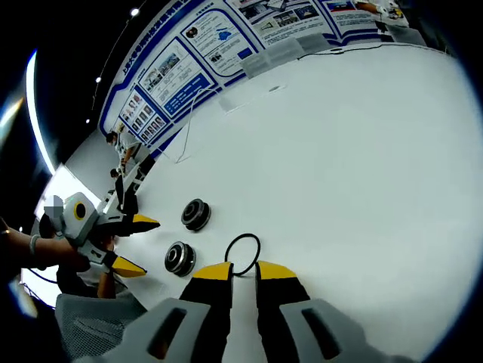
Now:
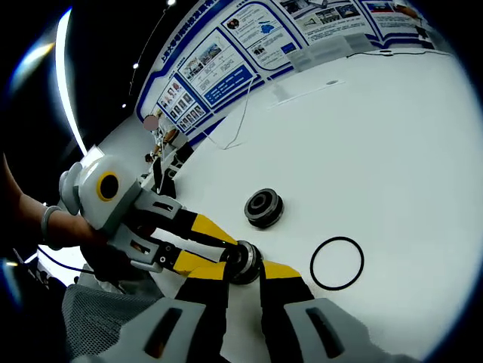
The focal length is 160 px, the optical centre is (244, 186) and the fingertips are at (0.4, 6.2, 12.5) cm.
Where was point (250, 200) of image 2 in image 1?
[185, 209]
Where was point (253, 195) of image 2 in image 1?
[187, 205]
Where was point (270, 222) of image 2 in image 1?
[200, 226]
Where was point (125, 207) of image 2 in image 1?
[91, 225]
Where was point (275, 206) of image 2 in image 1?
[201, 212]
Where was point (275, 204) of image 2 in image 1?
[201, 210]
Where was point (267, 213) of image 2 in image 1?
[195, 218]
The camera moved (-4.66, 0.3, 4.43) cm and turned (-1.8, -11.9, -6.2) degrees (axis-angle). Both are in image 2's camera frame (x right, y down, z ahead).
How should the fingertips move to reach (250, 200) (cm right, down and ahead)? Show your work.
Same point in image 1: (185, 209)
Lens distortion: too large to triangulate
Depth by eye ≈ 18.4 cm
Right of the camera = (x − centre x) × depth ÷ focal length = (250 − 244) × 18.4 ÷ 160 = 0.7 cm
Down from the camera = (y − centre y) × depth ÷ focal length = (200 − 186) × 18.4 ÷ 160 = 1.6 cm
From the fingertips = (right, down, depth) − fingertips = (0.7, 1.6, 18.4) − (0.4, 6.2, 12.5) = (0.3, -4.6, 5.9) cm
Between the fingers? no
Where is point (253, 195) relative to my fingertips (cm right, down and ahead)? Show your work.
Same point in image 1: (187, 205)
Lens distortion: too large to triangulate
Depth by eye ≈ 18.5 cm
Right of the camera = (x − centre x) × depth ÷ focal length = (253 − 244) × 18.5 ÷ 160 = 1.0 cm
Down from the camera = (y − centre y) × depth ÷ focal length = (195 − 186) × 18.5 ÷ 160 = 1.0 cm
From the fingertips = (right, down, depth) − fingertips = (1.0, 1.0, 18.5) − (0.4, 6.2, 12.5) = (0.6, -5.2, 6.0) cm
Between the fingers? no
